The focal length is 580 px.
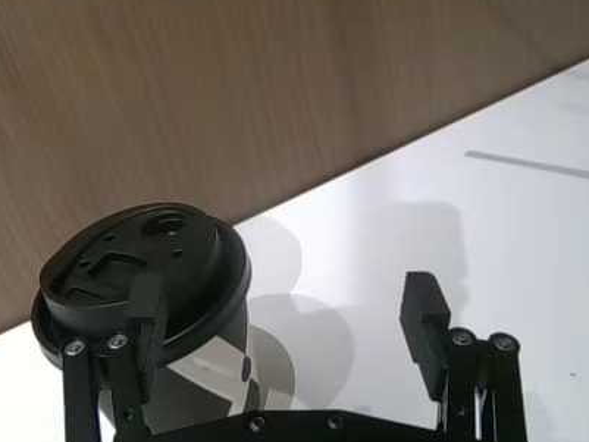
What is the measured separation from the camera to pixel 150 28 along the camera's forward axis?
0.33 m

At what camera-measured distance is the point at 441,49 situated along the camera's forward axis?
451 mm

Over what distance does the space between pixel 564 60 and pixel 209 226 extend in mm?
436

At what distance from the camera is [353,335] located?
1.048 feet

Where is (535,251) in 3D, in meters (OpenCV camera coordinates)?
(0.140, 0.018, 0.346)

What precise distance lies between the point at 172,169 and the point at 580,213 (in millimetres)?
262

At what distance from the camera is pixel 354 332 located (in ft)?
1.05

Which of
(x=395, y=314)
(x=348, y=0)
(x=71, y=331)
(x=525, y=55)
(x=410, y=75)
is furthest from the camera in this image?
(x=525, y=55)

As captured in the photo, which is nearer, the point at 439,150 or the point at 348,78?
the point at 348,78

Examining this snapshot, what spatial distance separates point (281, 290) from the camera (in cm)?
36.0

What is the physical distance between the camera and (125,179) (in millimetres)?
370

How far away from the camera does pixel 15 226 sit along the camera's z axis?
1.143 feet

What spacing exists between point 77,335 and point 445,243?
23.6 cm

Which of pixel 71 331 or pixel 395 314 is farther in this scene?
pixel 395 314

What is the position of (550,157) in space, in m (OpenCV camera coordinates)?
(0.184, -0.046, 0.423)

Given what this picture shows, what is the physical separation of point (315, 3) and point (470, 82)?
0.17 metres

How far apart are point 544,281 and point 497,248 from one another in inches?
1.40

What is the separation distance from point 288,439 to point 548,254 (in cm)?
26.9

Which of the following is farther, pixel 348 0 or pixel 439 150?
pixel 439 150

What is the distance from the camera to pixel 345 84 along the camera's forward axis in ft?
1.38

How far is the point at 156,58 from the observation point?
34.4cm

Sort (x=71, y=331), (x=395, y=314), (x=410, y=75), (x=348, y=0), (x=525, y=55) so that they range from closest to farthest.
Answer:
(x=71, y=331), (x=395, y=314), (x=348, y=0), (x=410, y=75), (x=525, y=55)

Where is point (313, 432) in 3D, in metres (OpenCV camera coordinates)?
(0.004, 0.042, 0.120)
